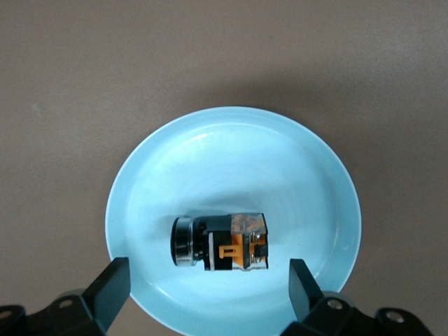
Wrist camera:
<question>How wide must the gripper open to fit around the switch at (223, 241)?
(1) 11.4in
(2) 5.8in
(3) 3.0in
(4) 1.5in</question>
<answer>4</answer>
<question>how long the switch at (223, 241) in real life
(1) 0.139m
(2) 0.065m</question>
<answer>2</answer>
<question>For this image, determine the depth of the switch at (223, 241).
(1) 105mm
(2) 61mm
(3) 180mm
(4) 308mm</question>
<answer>3</answer>
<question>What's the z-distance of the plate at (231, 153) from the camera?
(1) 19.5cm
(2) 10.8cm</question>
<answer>1</answer>
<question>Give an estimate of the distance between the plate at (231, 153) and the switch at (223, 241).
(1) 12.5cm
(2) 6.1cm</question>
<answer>2</answer>
